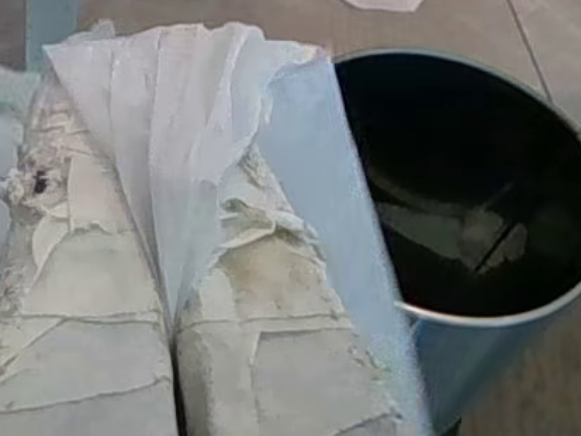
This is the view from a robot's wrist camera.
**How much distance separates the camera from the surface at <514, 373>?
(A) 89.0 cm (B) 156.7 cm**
(A)

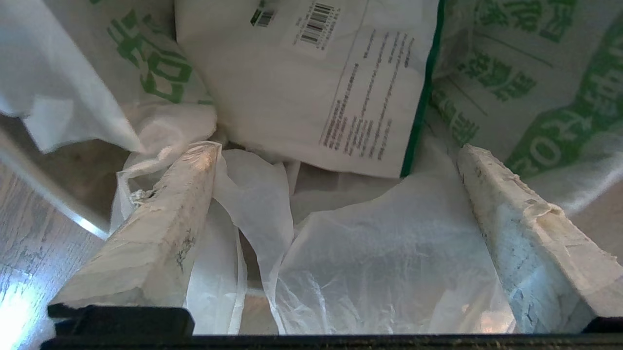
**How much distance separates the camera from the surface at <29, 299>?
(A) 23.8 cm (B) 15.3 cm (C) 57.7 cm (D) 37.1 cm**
(C)

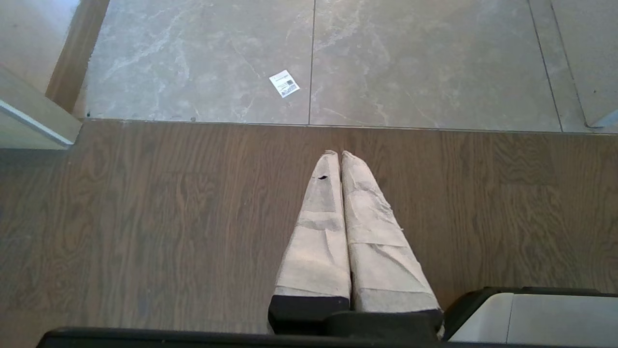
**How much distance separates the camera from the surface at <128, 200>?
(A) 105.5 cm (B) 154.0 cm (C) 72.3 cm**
(C)

